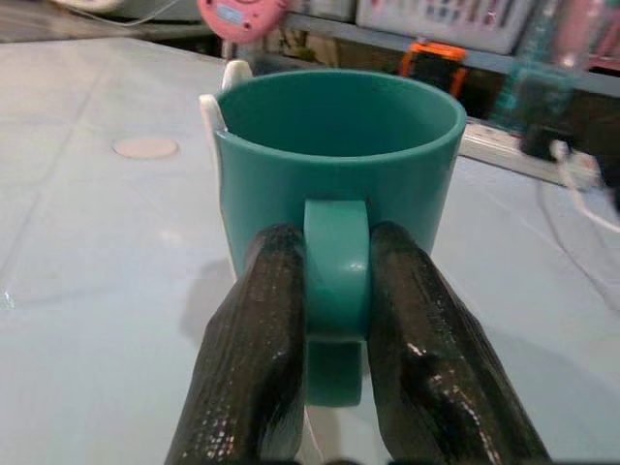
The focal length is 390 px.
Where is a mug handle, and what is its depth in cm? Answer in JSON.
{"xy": [336, 236], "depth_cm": 8.3}
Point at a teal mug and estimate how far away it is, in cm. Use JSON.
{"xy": [324, 176], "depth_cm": 8.9}
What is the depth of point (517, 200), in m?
0.34
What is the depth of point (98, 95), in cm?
41.3
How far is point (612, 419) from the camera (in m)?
0.16
